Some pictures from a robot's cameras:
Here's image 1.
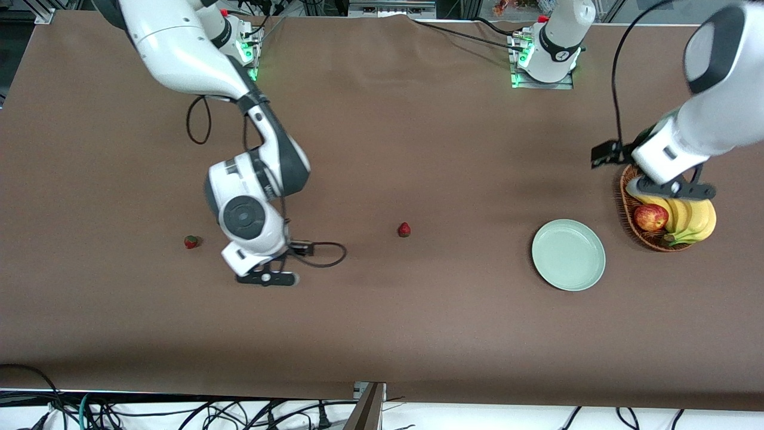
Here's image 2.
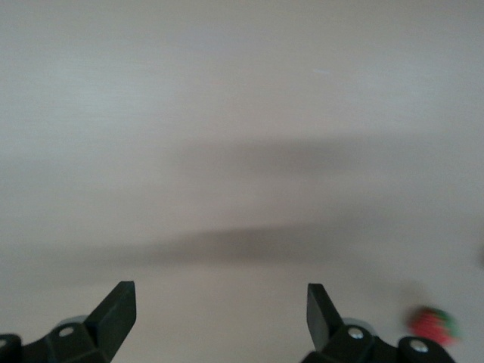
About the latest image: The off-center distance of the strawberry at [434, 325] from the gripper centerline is 18.9cm right.
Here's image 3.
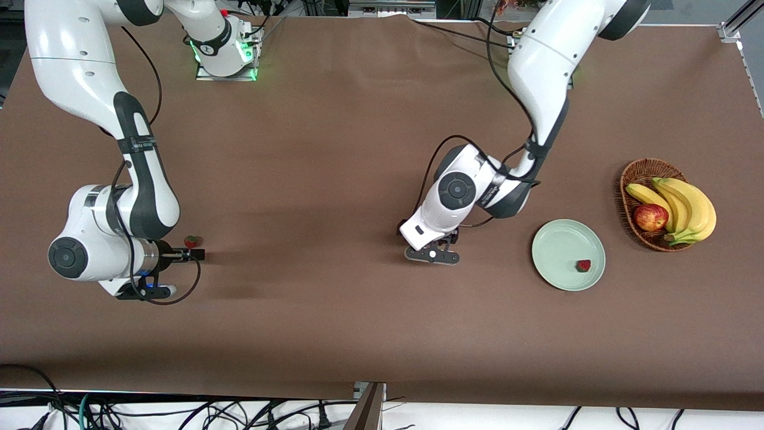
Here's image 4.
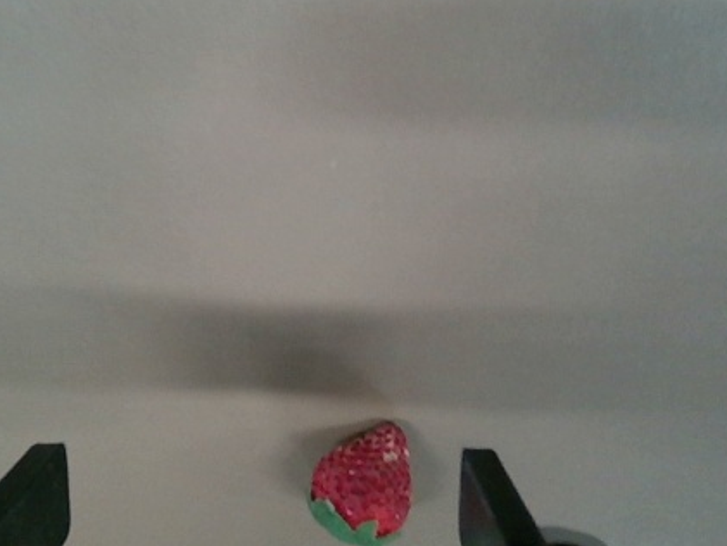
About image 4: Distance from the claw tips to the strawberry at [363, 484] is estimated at 4.7cm.
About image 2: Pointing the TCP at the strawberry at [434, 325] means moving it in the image down.
